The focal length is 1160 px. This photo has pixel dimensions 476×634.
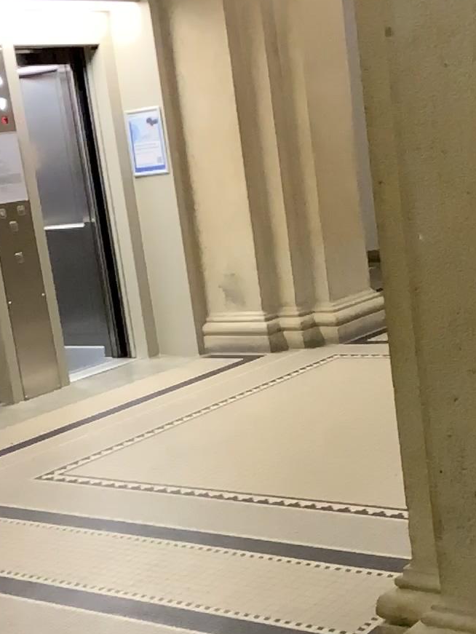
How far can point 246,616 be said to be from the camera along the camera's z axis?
11.6ft

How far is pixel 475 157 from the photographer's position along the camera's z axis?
8.30 ft

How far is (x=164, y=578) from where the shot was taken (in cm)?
396

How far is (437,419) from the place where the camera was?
274 centimetres

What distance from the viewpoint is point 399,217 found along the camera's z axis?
2.68 meters

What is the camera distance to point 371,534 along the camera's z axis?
417cm

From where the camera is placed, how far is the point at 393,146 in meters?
2.67

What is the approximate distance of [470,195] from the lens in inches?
101
